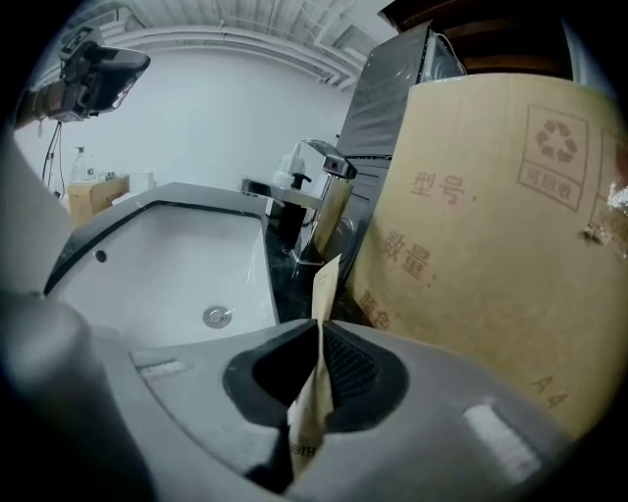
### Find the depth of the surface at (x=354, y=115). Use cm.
63.4 cm

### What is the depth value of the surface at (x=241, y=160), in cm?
183.3 cm

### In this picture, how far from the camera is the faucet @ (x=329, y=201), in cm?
21.0 cm

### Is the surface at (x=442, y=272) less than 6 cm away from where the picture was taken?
no

